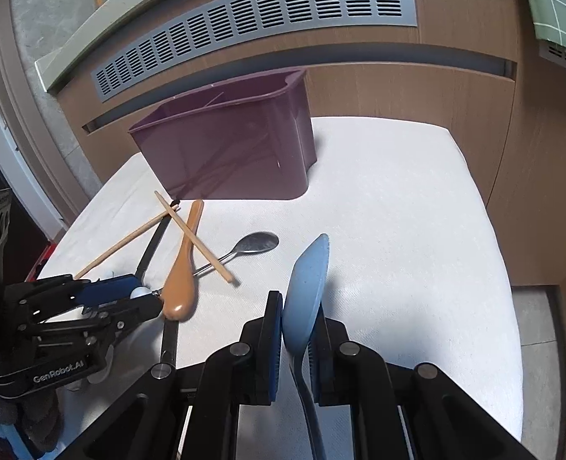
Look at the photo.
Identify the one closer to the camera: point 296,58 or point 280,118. Point 280,118 is nearer the lens.
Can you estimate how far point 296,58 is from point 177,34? Looks like 19.7 cm.
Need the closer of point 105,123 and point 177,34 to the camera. Point 177,34, by the look of it.
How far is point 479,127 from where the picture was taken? The depth is 26.7 cm.
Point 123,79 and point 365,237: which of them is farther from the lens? That would be point 123,79.
